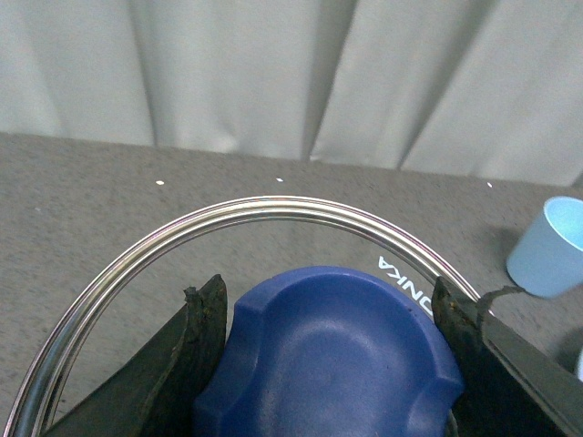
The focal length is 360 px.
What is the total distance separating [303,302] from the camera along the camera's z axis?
8.5 cm

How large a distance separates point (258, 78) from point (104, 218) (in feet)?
0.693

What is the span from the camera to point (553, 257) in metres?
0.331

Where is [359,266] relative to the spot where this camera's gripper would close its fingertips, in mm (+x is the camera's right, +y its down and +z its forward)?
(58, 23, 262)

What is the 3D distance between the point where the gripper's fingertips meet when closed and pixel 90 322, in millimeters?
80

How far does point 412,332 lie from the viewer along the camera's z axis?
82 millimetres

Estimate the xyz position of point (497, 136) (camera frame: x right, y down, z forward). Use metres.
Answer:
(0.257, -0.110, 0.449)

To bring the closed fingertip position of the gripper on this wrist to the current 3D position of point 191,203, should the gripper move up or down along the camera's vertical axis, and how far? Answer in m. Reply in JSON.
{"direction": "up", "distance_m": 0.041}

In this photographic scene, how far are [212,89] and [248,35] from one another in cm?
7.6

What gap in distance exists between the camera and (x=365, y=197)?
0.436 metres

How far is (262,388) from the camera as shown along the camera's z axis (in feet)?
0.250

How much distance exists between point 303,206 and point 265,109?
0.945ft

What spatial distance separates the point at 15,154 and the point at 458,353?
48.2 centimetres

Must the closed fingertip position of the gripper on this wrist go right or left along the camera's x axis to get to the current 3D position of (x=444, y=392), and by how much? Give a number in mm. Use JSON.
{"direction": "right", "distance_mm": 22}

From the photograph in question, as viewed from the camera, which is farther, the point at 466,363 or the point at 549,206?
the point at 549,206

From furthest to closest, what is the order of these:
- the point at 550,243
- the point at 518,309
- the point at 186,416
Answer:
the point at 518,309, the point at 550,243, the point at 186,416

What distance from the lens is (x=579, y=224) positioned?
0.353m

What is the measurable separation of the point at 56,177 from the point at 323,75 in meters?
0.306

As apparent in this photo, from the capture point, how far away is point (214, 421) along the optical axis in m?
0.067

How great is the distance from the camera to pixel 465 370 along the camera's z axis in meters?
0.082

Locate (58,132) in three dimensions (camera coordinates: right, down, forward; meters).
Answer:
(-0.276, -0.109, 0.428)

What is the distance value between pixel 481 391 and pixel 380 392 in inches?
0.84

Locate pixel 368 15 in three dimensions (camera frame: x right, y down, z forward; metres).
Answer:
(0.069, -0.187, 0.323)

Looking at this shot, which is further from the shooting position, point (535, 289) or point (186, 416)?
point (535, 289)

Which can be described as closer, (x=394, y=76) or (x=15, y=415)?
(x=15, y=415)

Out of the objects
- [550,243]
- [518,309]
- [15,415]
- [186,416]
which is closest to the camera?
[186,416]

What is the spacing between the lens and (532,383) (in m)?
0.064
